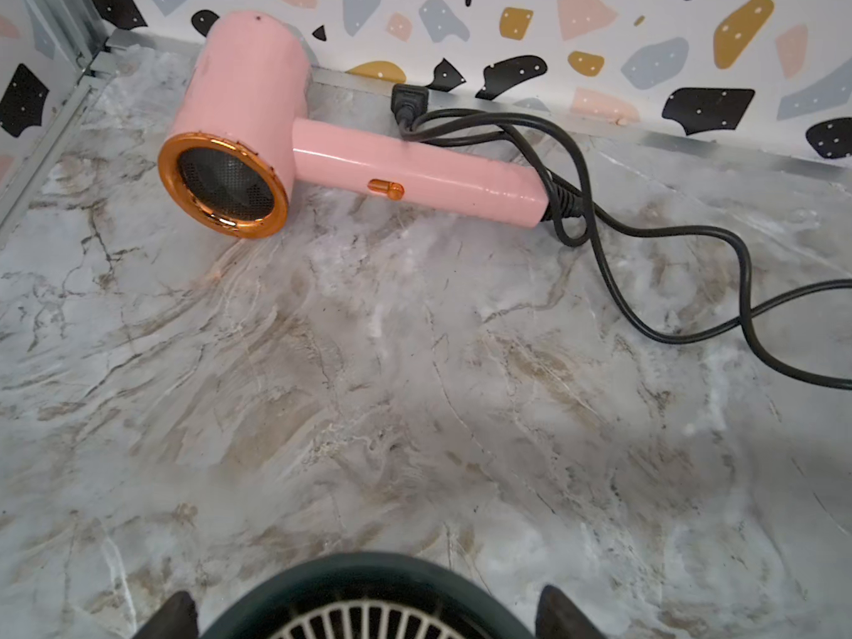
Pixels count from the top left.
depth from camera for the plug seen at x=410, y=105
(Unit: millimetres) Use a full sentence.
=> Relative to the camera, the plug seen at x=410, y=105 sits at a depth of 301 mm.
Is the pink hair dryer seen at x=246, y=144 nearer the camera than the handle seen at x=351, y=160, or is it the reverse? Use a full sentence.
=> Of the handle seen at x=351, y=160 and the pink hair dryer seen at x=246, y=144, the one nearer the lens is the pink hair dryer.
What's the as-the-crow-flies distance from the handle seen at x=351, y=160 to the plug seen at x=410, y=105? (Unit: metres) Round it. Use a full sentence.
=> Measured point to point, the handle seen at x=351, y=160 and the plug seen at x=410, y=105 are 0.08 m apart.
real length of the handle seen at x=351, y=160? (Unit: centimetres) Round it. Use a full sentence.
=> A ruler laid along the handle seen at x=351, y=160 would read about 16 cm.
